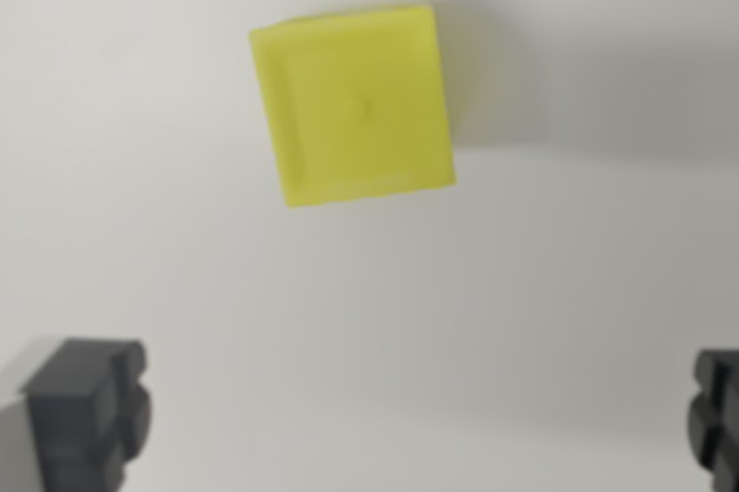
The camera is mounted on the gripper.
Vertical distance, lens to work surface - 10 inches.
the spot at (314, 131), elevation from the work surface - 2 inches.
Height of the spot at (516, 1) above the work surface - 0 inches.
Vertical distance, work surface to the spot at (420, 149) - 2 inches.
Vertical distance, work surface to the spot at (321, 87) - 2 inches.
